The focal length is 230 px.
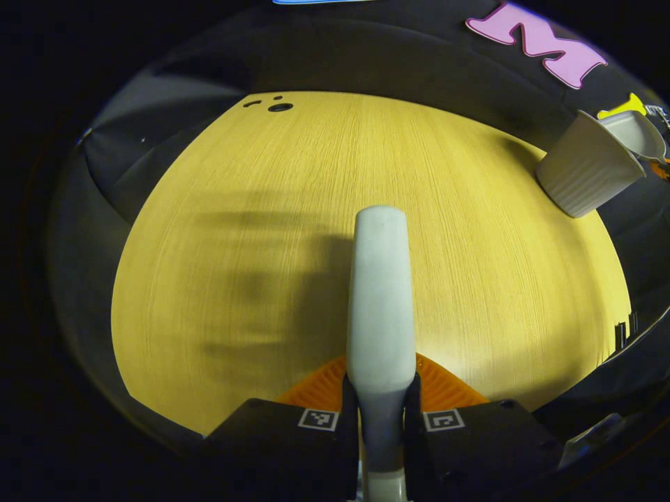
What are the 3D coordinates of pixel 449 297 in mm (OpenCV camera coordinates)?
(122, 58, 214)

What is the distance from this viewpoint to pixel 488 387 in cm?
15.9

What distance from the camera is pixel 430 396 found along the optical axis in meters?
0.076

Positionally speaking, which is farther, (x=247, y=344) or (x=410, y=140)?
(x=410, y=140)

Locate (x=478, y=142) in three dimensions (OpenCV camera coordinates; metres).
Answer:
(0.317, -0.297, 0.383)

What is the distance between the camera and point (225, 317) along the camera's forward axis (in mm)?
197

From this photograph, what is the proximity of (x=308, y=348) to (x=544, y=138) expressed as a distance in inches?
35.21

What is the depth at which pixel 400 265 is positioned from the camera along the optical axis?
12.6 cm

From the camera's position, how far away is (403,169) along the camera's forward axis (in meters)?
0.305

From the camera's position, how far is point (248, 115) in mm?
381

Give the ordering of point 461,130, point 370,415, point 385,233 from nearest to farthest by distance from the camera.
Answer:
point 370,415 → point 385,233 → point 461,130

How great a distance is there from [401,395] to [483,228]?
275 millimetres

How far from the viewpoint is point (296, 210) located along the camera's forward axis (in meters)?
0.260

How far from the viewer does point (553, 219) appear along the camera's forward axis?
0.937 ft

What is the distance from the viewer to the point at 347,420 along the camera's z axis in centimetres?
6.6

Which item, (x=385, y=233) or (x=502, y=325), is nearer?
(x=385, y=233)

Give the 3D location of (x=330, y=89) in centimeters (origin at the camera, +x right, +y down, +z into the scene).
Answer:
(-4.1, -47.9, 44.3)

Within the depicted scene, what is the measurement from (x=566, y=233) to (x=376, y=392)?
50.3cm

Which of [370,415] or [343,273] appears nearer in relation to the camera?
[370,415]

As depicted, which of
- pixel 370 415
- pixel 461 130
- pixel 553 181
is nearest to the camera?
pixel 370 415

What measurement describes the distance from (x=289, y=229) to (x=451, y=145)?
369 mm

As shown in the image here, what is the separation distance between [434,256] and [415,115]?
1.375 feet

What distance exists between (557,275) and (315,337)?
38.2 cm
